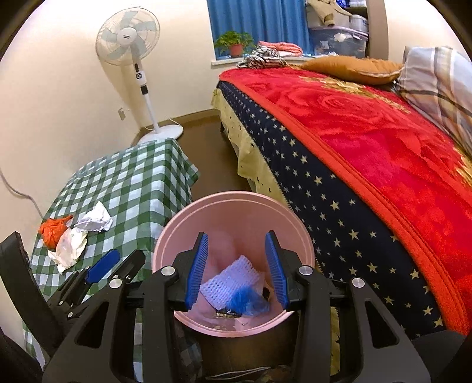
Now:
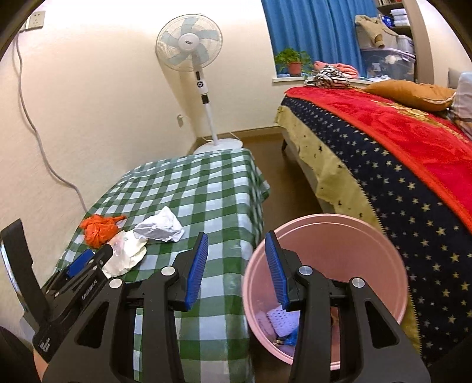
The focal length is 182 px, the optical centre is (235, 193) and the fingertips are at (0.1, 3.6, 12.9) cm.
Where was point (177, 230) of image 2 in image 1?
[107, 220]
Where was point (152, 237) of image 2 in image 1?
[90, 230]
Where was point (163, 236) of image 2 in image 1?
[97, 227]
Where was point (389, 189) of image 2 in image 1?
[286, 164]
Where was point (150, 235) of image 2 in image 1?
[88, 228]
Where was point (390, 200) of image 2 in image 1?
[288, 175]
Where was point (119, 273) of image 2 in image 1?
[70, 264]
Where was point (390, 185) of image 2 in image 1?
[286, 160]
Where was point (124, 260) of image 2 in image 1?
[72, 253]
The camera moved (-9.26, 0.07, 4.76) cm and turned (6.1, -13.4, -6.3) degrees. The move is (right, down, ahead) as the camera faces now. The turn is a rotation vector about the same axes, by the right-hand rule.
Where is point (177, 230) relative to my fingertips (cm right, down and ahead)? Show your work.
In image 1: (107, 220)
Lens distortion: too large to triangulate
Estimated depth ≈ 30.2 cm
Right of the camera ≈ -10.1 cm
Down from the camera ≈ 6.5 cm
Offset = (right, down, depth) − fingertips = (-10.1, 6.5, 30.2) − (0.1, 3.6, 12.9) = (-10.2, 2.9, 17.3) cm
Between the fingers? no
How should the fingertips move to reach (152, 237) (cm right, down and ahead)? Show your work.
In image 1: (90, 230)
Lens distortion: too large to triangulate
Estimated depth ≈ 28.9 cm
Right of the camera ≈ -14.5 cm
Down from the camera ≈ 7.8 cm
Offset = (right, down, depth) − fingertips = (-14.5, 7.8, 28.9) − (0.1, 3.6, 12.9) = (-14.6, 4.2, 16.0) cm
Between the fingers? no
